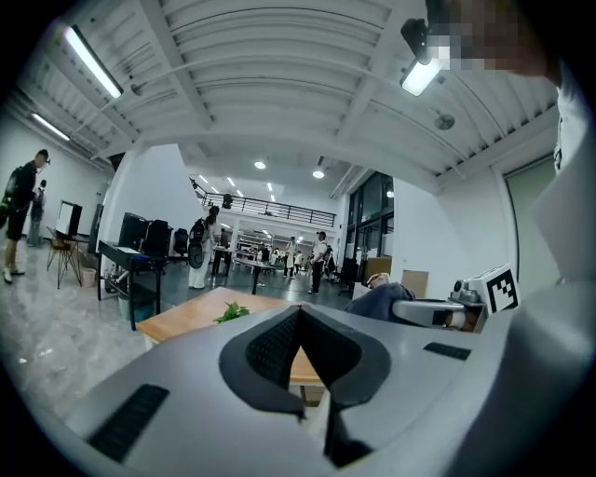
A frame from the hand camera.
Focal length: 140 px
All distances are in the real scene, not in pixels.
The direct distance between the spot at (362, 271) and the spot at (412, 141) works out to 3.89 m.
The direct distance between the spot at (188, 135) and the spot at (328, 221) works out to 5.32 m.
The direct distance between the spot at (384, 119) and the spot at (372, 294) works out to 2.02 m.
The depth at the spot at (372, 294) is 0.20 m.
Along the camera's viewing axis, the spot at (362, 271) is 4.34 m out.
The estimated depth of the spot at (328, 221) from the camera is 5.88 m.
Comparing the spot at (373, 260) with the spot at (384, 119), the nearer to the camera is the spot at (384, 119).
